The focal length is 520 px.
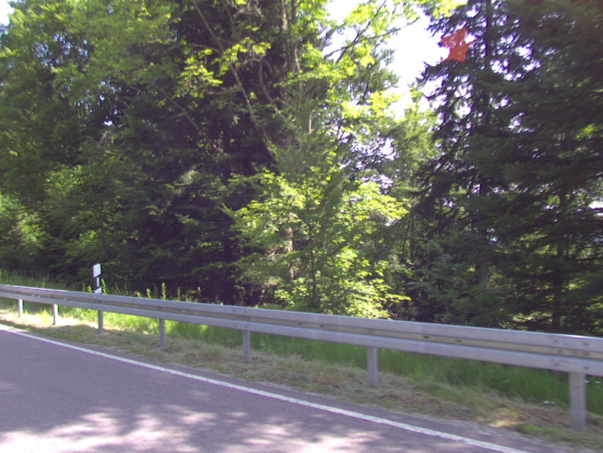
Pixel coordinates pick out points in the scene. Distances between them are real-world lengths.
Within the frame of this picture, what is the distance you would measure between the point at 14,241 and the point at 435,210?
3210 centimetres

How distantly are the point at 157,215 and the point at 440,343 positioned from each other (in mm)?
22455

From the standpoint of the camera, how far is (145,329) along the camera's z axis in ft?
37.1

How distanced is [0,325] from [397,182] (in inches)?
1127

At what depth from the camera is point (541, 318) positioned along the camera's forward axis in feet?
32.4

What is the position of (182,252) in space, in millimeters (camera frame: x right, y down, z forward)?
(-3795, 804, 16334)

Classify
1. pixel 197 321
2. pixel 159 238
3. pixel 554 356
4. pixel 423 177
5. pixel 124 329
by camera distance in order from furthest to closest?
pixel 423 177 > pixel 554 356 > pixel 159 238 > pixel 124 329 > pixel 197 321

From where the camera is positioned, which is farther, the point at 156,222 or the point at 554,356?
the point at 554,356

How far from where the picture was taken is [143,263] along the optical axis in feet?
53.1

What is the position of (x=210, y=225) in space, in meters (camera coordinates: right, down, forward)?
(-2.63, -0.02, 14.83)

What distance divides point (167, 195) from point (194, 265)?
222cm

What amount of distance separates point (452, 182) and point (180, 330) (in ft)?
67.6

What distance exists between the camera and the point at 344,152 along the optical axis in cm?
1085

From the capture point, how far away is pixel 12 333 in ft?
32.9

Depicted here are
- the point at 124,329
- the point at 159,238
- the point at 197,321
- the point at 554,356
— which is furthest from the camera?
the point at 554,356

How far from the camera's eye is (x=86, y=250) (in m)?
21.3

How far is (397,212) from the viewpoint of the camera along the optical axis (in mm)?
19287

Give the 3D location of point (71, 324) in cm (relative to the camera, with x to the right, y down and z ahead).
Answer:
(-534, 220, 1162)

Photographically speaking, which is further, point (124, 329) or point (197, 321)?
point (124, 329)

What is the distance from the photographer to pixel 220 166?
717 inches

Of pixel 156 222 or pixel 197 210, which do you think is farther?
pixel 156 222

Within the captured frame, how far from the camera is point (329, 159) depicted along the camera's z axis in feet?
36.1

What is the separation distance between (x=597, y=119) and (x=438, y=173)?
23832mm
